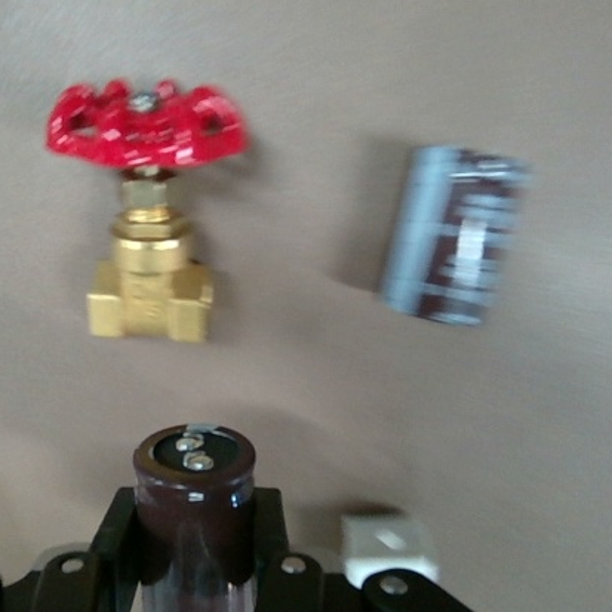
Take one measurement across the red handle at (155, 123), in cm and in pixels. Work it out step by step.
Actual size ≈ 4.8 cm
Edges: (49, 123), (243, 123)
Apparent size = 243 − 49 = 194 px
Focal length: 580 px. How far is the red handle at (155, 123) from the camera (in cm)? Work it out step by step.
Distance from the camera = focal length × actual size / apparent size = 580 × 4.8 / 194 = 14.4 cm
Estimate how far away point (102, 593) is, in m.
0.115
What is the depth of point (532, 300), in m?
0.185
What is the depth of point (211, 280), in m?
0.184
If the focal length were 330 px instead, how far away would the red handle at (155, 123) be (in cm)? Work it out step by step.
Distance from the camera = focal length × actual size / apparent size = 330 × 4.8 / 194 = 8.2 cm
